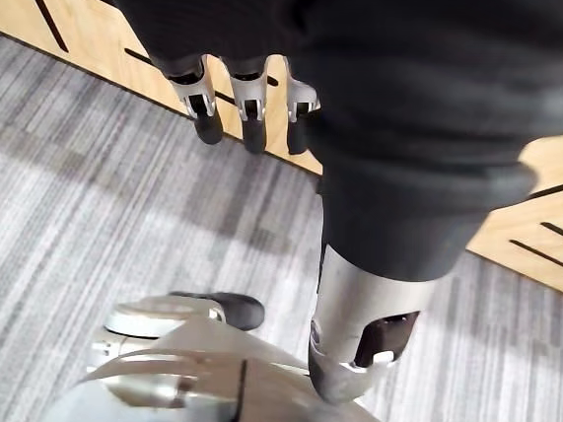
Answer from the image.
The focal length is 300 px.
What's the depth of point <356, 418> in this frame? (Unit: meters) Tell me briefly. In this image, the depth of point <356, 418> is roughly 0.136 meters.
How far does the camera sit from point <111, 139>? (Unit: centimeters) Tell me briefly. The z-distance from the camera to point <111, 139> is 59.5 centimeters.
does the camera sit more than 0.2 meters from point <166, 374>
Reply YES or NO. NO
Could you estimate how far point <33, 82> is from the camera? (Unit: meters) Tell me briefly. From the viewpoint of this photo, point <33, 82> is 0.584 meters away.
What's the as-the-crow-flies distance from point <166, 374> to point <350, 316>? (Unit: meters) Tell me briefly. The straight-line distance between point <166, 374> and point <350, 316> is 0.130 meters.
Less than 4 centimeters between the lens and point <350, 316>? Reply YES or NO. NO
